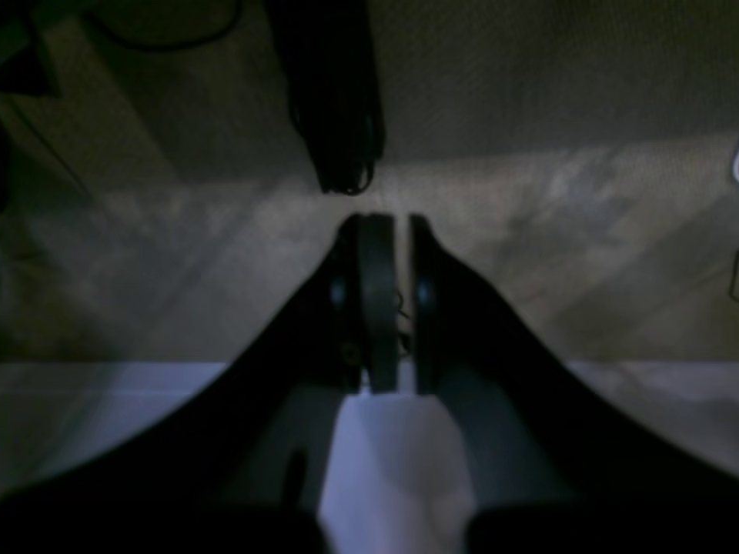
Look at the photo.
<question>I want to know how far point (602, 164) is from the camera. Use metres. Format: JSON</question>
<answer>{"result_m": 0.655}</answer>
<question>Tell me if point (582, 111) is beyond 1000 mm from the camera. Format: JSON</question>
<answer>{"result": false}</answer>
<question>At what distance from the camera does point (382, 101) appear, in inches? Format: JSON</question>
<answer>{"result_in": 24.4}</answer>
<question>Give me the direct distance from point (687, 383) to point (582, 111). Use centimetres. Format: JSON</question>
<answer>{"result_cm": 81.4}</answer>
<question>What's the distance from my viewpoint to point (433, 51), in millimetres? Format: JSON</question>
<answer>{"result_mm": 567}</answer>
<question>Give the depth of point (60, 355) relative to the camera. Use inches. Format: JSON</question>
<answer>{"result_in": 50.3}</answer>
